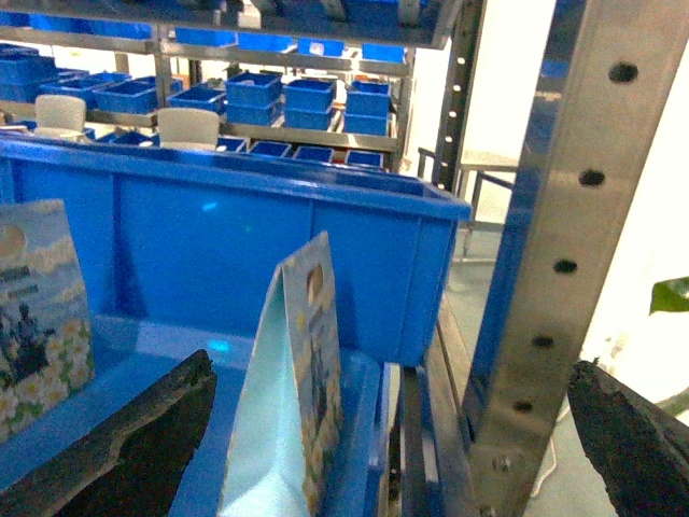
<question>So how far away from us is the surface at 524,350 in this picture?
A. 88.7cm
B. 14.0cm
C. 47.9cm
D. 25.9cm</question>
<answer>D</answer>
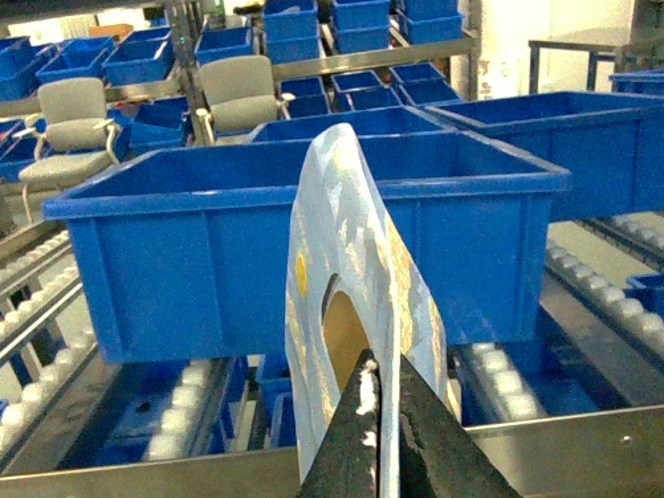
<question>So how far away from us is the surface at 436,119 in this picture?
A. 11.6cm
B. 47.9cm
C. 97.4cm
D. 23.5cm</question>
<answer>C</answer>
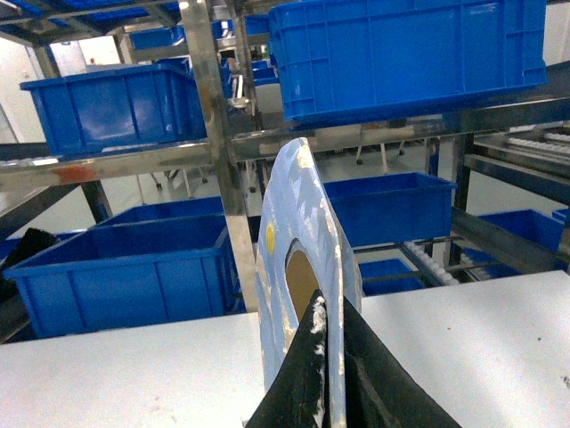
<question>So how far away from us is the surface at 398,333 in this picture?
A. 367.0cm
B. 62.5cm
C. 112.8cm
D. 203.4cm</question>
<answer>B</answer>
